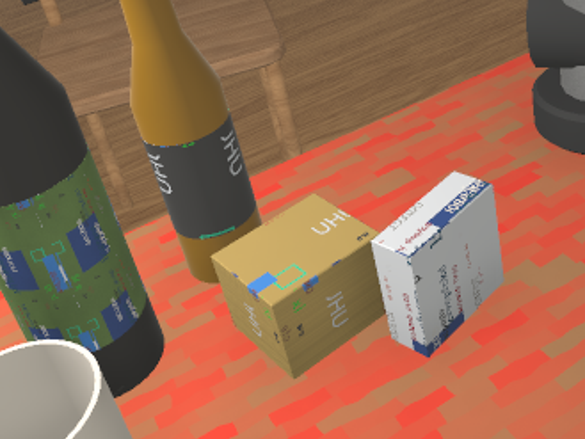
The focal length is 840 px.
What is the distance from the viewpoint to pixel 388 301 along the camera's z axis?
0.496 meters

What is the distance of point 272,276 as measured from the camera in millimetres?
495

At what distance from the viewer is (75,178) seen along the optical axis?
1.509 feet

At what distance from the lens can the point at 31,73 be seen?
1.428 feet

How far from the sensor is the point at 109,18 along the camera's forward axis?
162.8cm
